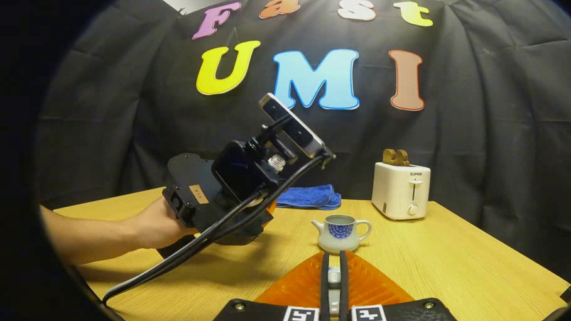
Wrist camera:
Work out whether the spot at pixel (254, 44) or the spot at pixel (295, 262) is the more distant one. Answer: The spot at pixel (254, 44).
So how far away from us is the spot at pixel (424, 261) in this picture? A rough figure will do. Answer: 24 cm.
Distance of the spot at pixel (458, 48) from the lens? A rough figure will do. Answer: 51 cm.
Does the spot at pixel (283, 93) appear closer to the camera than the spot at pixel (350, 226) in this picture? Reply YES or NO. Answer: NO.
what's the real distance the spot at pixel (284, 22) to the spot at pixel (254, 44)
A rough figure will do. Answer: 21 cm.
Measure the straight-line distance from the spot at pixel (350, 226) to the spot at pixel (458, 48). A rough figure will do. Answer: 99 cm.
